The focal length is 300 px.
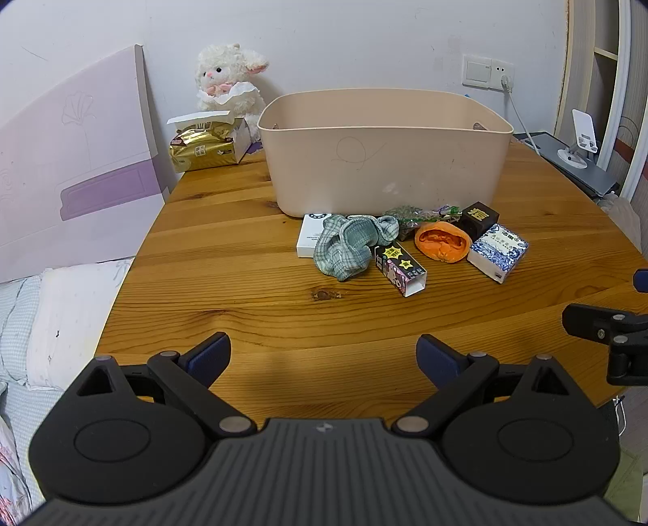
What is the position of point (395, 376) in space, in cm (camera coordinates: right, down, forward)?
(5.3, 8.5, 21.8)

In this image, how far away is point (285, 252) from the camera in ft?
1.084

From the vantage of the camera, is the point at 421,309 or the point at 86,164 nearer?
the point at 421,309

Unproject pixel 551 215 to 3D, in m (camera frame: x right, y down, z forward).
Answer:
(0.336, -0.074, 0.354)

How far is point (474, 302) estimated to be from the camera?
259 mm

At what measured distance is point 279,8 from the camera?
492mm

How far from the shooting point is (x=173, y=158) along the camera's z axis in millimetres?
497

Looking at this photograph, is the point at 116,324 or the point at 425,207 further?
the point at 425,207

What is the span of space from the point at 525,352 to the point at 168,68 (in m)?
0.851

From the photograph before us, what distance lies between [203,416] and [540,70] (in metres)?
1.060

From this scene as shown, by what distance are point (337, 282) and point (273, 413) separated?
0.139 meters

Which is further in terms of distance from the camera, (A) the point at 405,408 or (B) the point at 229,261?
(B) the point at 229,261

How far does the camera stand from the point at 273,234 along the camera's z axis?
35.3cm

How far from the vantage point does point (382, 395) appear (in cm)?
20.7

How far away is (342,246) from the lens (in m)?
0.264

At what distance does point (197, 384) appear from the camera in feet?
0.252

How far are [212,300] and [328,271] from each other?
119 mm

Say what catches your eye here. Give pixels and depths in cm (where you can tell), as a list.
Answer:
- blue-and-white box (498, 251): 27.4 cm
- dark star-printed box (399, 268): 26.6 cm
- clear wrapper (421, 214)
- beige plastic bin (385, 161): 29.4 cm
- bed (41, 323)
- green checked cloth (348, 247): 26.2 cm
